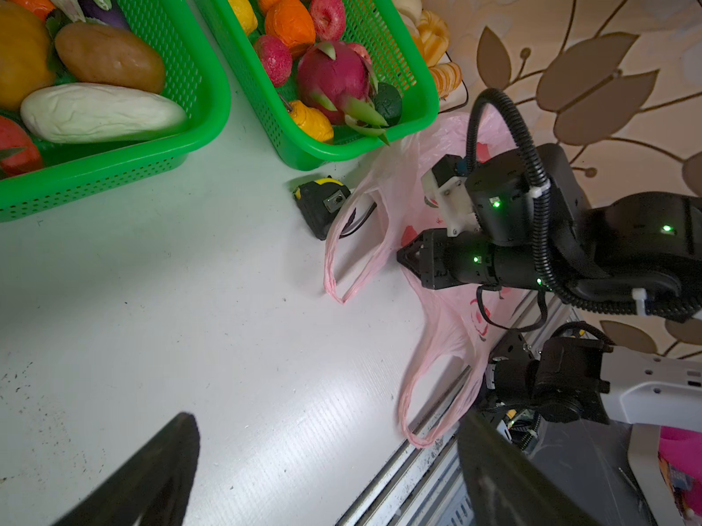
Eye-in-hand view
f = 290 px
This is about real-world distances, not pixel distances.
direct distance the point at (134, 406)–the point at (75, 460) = 5.0 centimetres.
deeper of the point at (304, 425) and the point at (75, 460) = The point at (304, 425).
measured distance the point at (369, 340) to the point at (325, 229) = 14.6 centimetres.
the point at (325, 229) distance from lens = 36.4 centimetres.
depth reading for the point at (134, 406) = 25.0 centimetres.
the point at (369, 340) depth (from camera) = 38.6 centimetres.
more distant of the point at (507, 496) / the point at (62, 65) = The point at (62, 65).
